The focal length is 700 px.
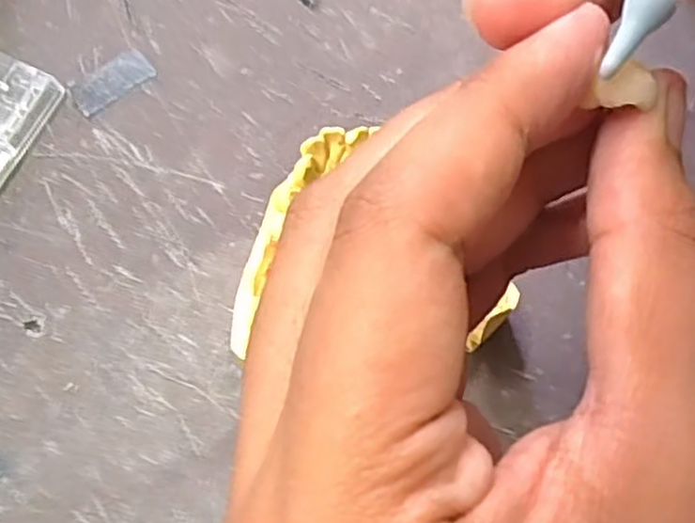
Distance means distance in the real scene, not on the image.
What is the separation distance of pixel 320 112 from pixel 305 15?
0.03 meters

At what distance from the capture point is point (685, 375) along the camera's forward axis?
0.279 ft

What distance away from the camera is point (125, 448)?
6.69 inches

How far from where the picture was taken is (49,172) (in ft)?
0.62

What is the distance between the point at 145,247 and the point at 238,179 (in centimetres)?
3.1

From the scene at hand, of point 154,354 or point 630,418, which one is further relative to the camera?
point 154,354

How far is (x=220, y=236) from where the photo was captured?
0.18 metres

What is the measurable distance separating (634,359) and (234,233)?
0.12m

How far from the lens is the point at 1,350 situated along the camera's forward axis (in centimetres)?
17.6

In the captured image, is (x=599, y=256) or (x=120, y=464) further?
(x=120, y=464)

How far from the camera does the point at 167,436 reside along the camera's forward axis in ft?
0.56

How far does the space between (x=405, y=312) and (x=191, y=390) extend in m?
0.11

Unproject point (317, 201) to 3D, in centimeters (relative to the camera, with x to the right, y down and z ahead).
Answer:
(-0.4, -0.8, 9.7)

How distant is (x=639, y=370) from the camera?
86 millimetres

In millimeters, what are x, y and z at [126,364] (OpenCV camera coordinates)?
(-55, 26, 176)

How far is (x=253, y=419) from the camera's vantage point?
3.56 inches

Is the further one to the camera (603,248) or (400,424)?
(603,248)

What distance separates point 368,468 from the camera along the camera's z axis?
71 mm

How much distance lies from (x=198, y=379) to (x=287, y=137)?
69 millimetres

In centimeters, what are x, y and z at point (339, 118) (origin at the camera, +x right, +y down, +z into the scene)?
(-0.2, -3.9, 19.5)

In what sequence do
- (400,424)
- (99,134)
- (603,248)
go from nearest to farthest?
(400,424) → (603,248) → (99,134)

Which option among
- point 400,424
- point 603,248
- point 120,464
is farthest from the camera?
point 120,464
